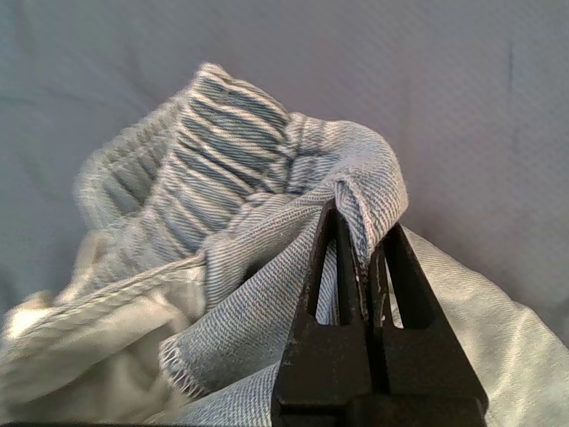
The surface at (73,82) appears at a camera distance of 26.5cm.
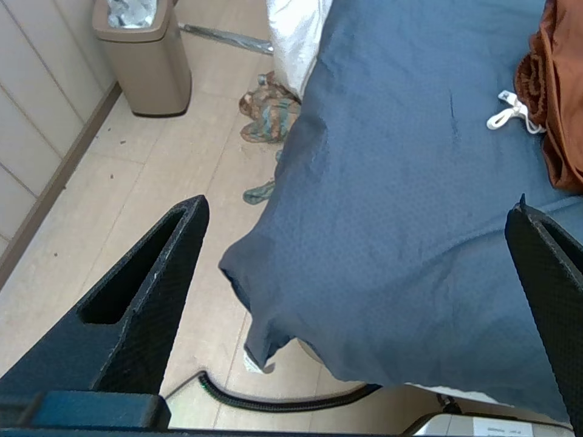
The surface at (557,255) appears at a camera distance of 9.2cm.
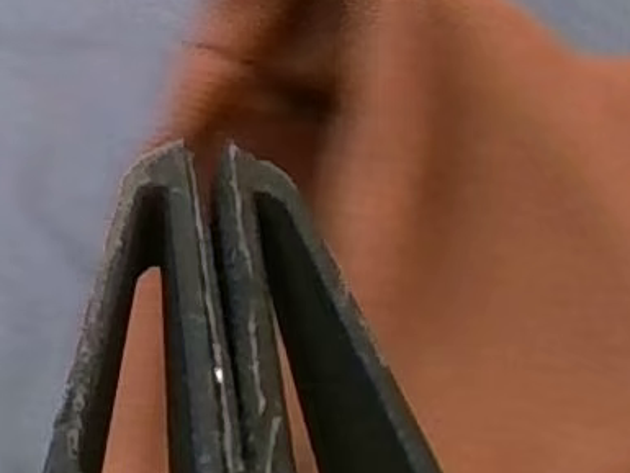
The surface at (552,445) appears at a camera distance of 23.9cm.
